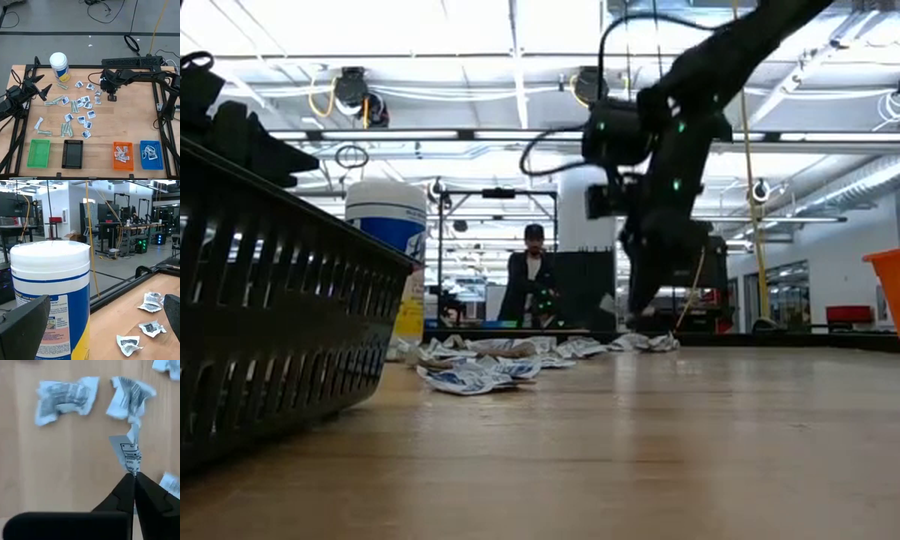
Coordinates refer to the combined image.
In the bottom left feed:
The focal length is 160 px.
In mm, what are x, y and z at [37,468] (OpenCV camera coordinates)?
(-46, 16, 155)

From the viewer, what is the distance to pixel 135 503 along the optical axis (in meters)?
0.09

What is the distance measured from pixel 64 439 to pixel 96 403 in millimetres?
43

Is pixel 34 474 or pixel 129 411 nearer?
pixel 129 411

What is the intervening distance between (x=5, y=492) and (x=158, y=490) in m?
0.14

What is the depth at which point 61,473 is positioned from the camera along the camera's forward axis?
0.15 metres

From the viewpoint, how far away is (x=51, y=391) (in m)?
0.14

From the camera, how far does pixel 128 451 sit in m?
0.11

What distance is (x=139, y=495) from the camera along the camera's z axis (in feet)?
0.27

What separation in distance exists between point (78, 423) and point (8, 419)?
0.197ft

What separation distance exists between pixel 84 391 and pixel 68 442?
46 mm

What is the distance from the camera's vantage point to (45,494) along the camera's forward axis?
15.6cm

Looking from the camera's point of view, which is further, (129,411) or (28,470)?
(28,470)

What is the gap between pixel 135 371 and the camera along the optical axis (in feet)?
0.47

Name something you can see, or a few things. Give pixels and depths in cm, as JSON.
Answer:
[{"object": "white sachet", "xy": [128, 452], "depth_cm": 10.9}]

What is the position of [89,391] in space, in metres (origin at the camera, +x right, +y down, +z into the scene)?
(0.000, -0.049, 0.139)

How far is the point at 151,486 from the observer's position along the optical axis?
7.8cm
